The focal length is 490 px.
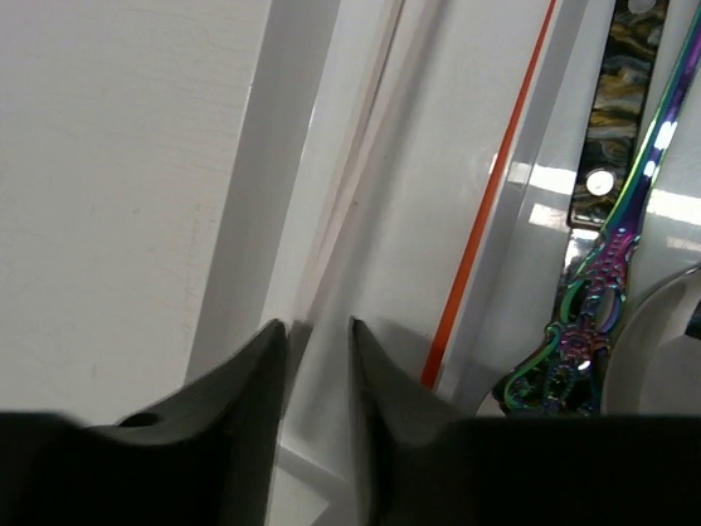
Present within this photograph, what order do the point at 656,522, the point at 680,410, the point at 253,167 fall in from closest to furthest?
the point at 656,522, the point at 680,410, the point at 253,167

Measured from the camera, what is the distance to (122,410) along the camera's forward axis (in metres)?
0.226

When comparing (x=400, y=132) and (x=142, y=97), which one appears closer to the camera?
(x=400, y=132)

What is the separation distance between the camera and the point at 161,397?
0.704 feet

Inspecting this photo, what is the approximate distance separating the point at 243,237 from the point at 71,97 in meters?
0.125

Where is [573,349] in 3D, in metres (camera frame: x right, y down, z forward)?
(0.059, 0.023, 0.130)

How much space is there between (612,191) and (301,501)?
0.494ft

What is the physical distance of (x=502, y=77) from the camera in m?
0.147

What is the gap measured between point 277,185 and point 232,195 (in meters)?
0.022

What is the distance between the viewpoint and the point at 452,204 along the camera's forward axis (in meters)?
0.155

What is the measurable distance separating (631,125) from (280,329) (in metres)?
0.106

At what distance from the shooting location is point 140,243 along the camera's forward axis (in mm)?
218

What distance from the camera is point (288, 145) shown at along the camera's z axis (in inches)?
7.19

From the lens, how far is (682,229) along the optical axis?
0.412 feet

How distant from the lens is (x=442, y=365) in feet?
0.502

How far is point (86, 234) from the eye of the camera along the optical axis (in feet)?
0.767

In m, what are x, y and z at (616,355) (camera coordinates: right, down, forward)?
(0.067, 0.023, 0.125)

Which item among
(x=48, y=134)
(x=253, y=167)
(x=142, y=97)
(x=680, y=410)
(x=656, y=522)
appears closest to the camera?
(x=656, y=522)

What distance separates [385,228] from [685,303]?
85 mm

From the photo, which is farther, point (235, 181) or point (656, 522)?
point (235, 181)

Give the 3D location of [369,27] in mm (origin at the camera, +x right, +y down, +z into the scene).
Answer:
(6, -79, 166)

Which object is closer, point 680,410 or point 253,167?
point 680,410

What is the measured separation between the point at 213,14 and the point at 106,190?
0.305 ft
